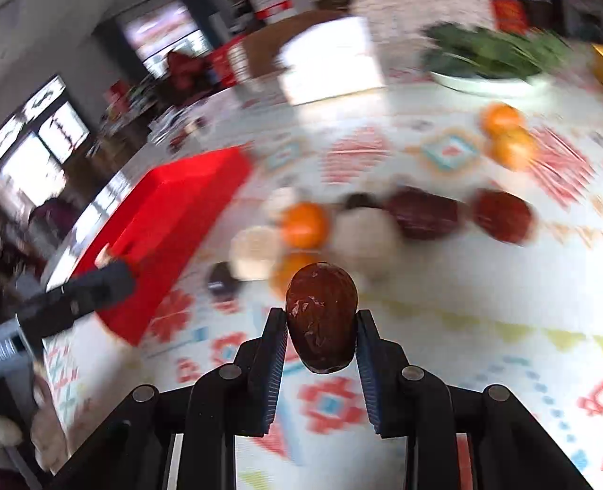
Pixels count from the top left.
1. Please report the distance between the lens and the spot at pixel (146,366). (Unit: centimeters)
~20.0 cm
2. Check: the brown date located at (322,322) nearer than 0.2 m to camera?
yep
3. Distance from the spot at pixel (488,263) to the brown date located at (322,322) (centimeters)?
~10.4 cm
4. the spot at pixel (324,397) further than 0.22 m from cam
nope
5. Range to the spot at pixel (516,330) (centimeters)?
~10.9 cm
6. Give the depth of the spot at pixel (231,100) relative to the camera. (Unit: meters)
~0.655 m
